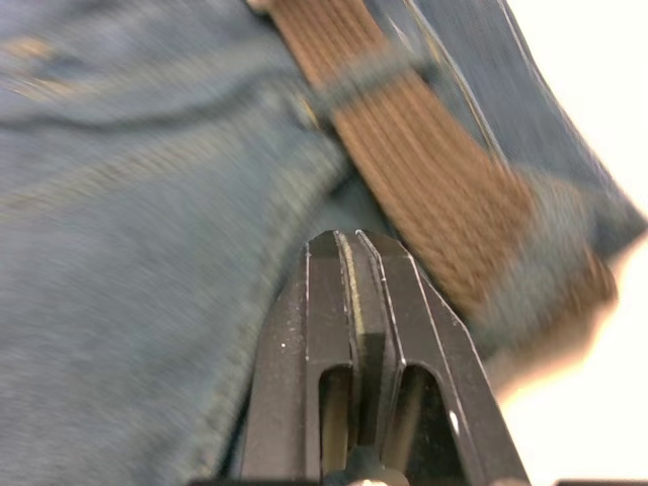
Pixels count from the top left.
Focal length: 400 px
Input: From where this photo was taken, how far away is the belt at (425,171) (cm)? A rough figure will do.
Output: 10
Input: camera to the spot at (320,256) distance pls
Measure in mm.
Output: 73
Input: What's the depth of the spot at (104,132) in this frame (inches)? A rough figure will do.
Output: 5
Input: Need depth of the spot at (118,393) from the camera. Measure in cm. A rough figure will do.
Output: 8
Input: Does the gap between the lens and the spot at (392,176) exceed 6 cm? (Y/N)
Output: Y
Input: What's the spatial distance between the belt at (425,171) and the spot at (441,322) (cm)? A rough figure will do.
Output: 5
